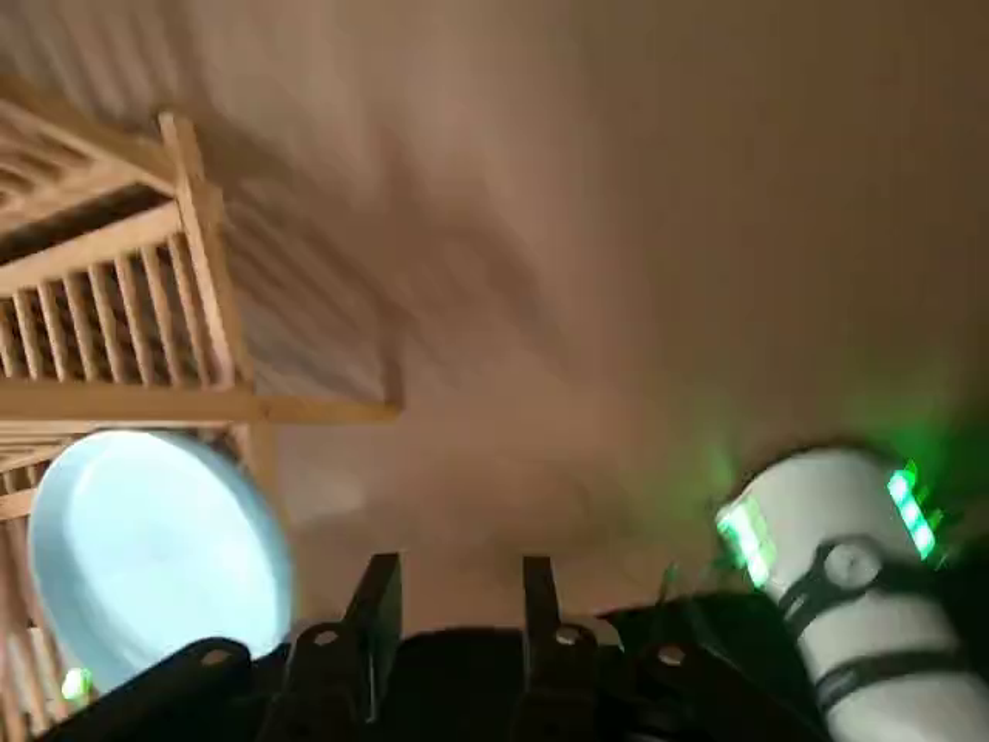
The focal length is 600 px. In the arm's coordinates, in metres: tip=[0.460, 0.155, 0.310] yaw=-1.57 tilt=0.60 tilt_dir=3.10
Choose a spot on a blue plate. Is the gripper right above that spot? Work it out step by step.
Blue plate: at (156, 544)
Going straight down, the gripper lands at: (495, 144)
Error right in the picture ≈ -0.219 m
Error up in the picture ≈ -0.195 m
Picture right, in the arm's axes = (cos(yaw), sin(yaw)) = (cos(-1.57), sin(-1.57)) = (0.001, -1.000)
Picture up, in the arm's axes = (-sin(yaw), cos(yaw)) = (1.000, 0.001)
Move = error right × picture right + error up × picture up = -0.219 × (0.001, -1.000) + (-0.195) × (1.000, 0.001) = (-0.195, 0.219) m
Target = tip + move = (0.460, 0.155) + (-0.195, 0.219) = (0.265, 0.374) m
Length of the move = √((-0.195)² + 0.219²) = 0.293 m
Lined up (within 0.02 m)? 0.293 ≥ 0.02, so no
